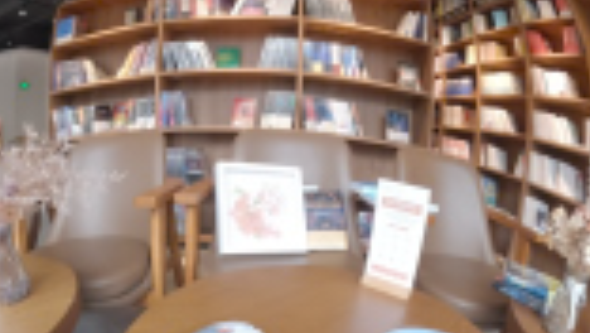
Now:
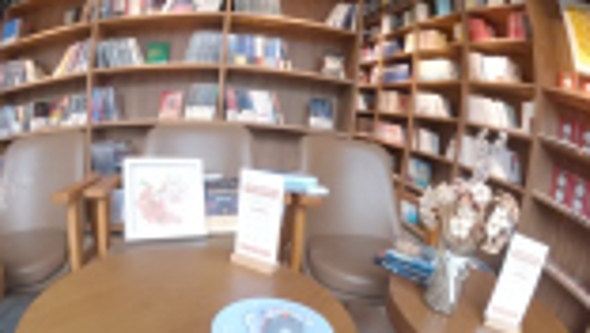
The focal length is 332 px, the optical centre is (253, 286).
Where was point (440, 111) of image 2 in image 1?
[507, 126]
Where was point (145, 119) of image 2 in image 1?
[217, 126]
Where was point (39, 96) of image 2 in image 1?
[101, 98]
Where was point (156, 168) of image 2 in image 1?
[252, 175]
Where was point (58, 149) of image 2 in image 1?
[135, 149]
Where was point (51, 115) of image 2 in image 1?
[114, 119]
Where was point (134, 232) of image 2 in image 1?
[229, 246]
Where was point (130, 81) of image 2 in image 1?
[199, 86]
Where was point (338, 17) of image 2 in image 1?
[409, 26]
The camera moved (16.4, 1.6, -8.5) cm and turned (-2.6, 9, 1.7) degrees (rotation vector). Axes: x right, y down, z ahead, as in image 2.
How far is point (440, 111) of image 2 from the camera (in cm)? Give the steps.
Match in image 1: (507, 126)
Lens distortion: too large to triangulate
Depth ≈ 223.1 cm
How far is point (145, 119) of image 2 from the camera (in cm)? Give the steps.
Match in image 1: (217, 126)
Lens distortion: too large to triangulate
Depth ≈ 195.3 cm
